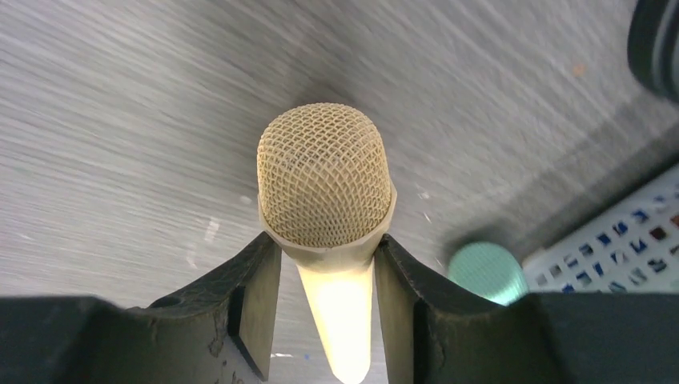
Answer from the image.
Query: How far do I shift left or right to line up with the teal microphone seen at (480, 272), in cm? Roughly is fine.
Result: Right 8 cm.
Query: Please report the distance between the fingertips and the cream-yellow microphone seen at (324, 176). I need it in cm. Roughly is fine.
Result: 5 cm.
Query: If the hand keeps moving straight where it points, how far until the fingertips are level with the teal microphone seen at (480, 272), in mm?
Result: 6 mm.
